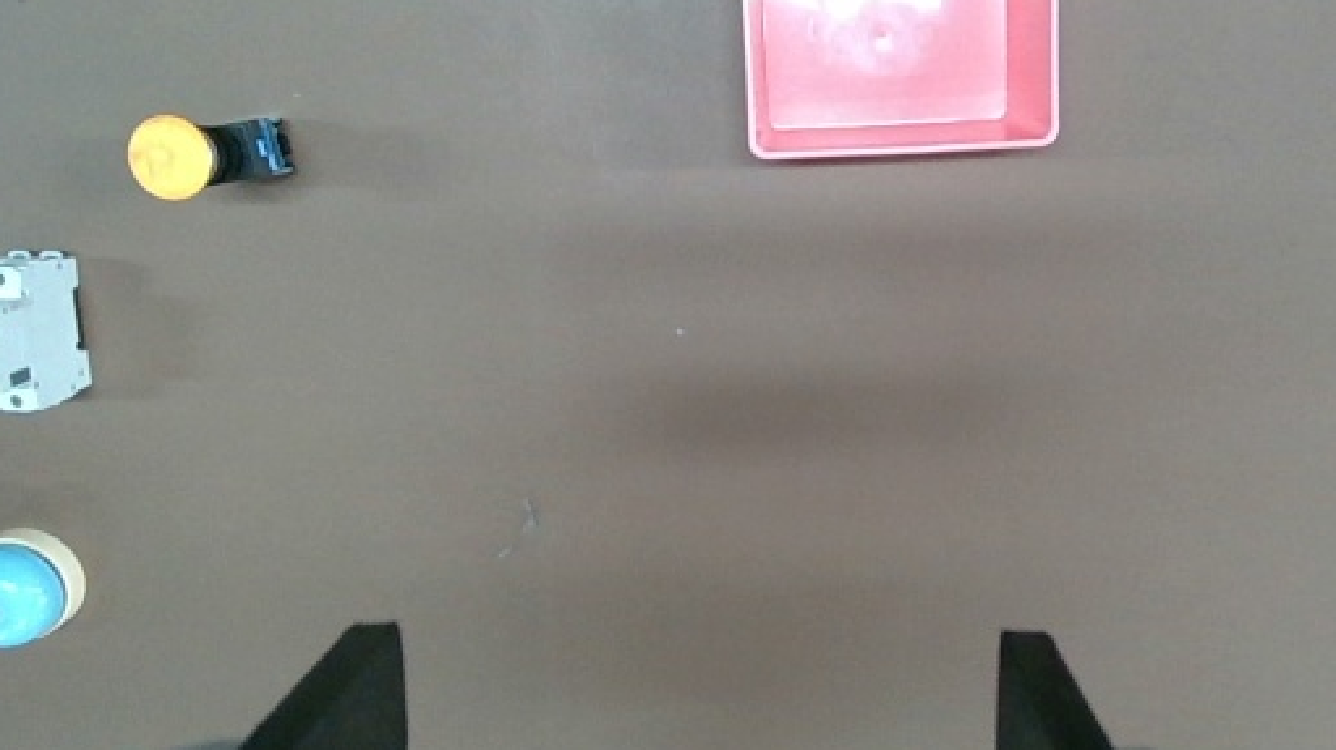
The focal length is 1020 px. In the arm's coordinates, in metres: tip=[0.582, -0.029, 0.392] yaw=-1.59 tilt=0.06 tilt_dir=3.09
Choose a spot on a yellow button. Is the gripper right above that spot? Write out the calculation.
Yellow button: at (171, 152)
Spot straight below the gripper: (752, 272)
Offset right in the image ≈ -0.263 m
Offset up in the image ≈ 0.072 m
Image right, in the arm's axes = (cos(yaw), sin(yaw)) = (cos(-1.59), sin(-1.59)) = (-0.019, -1.000)
Image up, in the arm's axes = (-sin(yaw), cos(yaw)) = (1.000, -0.019)
Move = offset right * image right + offset up * image up = -0.263 * (-0.019, -1.000) + 0.072 * (1.000, -0.019) = (0.077, 0.262) m
Goal = tip + move = (0.582, -0.029) + (0.077, 0.262) = (0.659, 0.233) m
Distance to move = sqrt(0.077^2 + 0.262^2) = 0.273 m
Lined up (within 0.02 m)? 0.273 >= 0.02, so no
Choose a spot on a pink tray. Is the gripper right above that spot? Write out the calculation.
Pink tray: at (895, 24)
Spot straight below the gripper: (752, 272)
Offset right in the image ≈ 0.076 m
Offset up in the image ≈ 0.130 m
Image right, in the arm's axes = (cos(yaw), sin(yaw)) = (cos(-1.59), sin(-1.59)) = (-0.019, -1.000)
Image up, in the arm's axes = (-sin(yaw), cos(yaw)) = (1.000, -0.019)
Move = offset right * image right + offset up * image up = 0.076 * (-0.019, -1.000) + 0.130 * (1.000, -0.019) = (0.129, -0.078) m
Goal = tip + move = (0.582, -0.029) + (0.129, -0.078) = (0.711, -0.107) m
Distance to move = sqrt(0.129^2 + (-0.078)^2) = 0.151 m
Lined up (within 0.02 m)? 0.151 >= 0.02, so no
